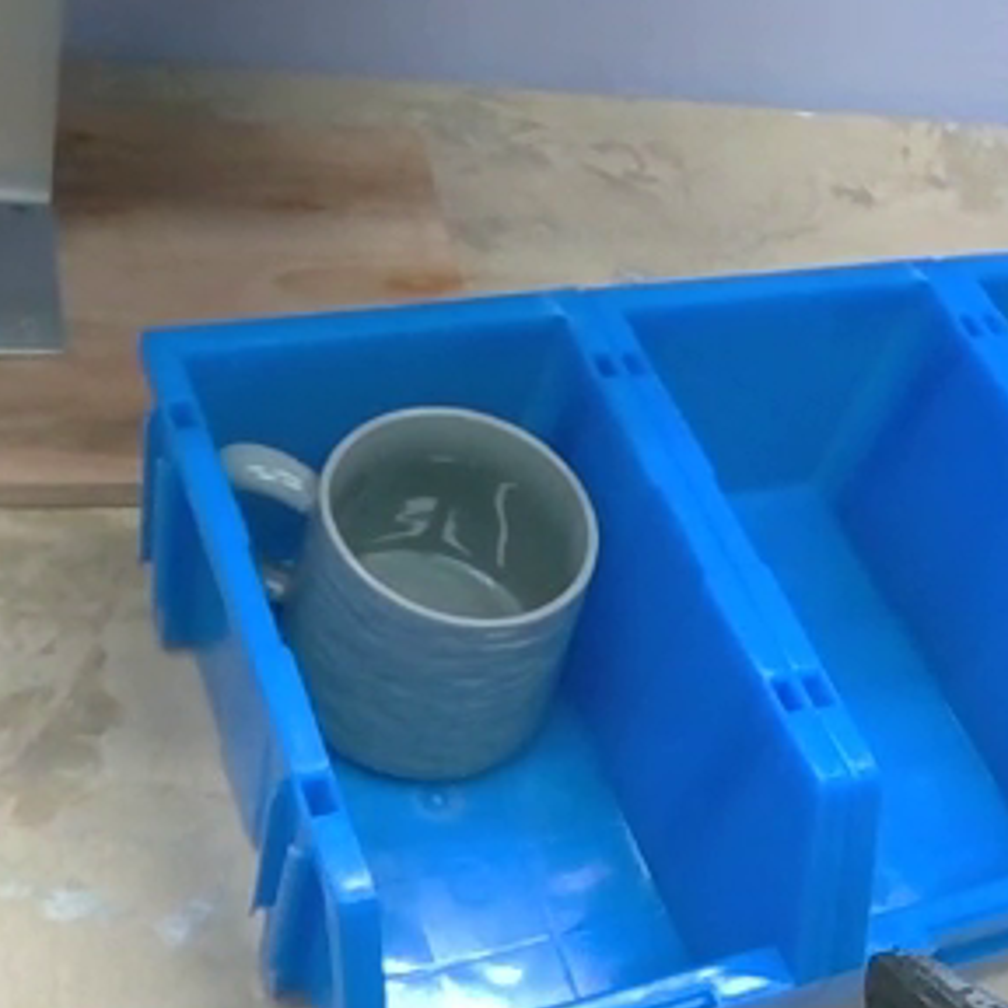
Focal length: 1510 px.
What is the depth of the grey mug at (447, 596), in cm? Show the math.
True size ≈ 11.9 cm
Edge pixels: (381, 419), (507, 757)
Size in the image = sqrt((507 - 381)^2 + (757 - 419)^2) = 361 px
Depth = focal length * true size / size in the image = 1510 * 11.9 / 361 = 49.8 cm
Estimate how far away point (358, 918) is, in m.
0.374
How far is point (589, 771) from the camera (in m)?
0.539
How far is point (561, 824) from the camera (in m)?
0.524
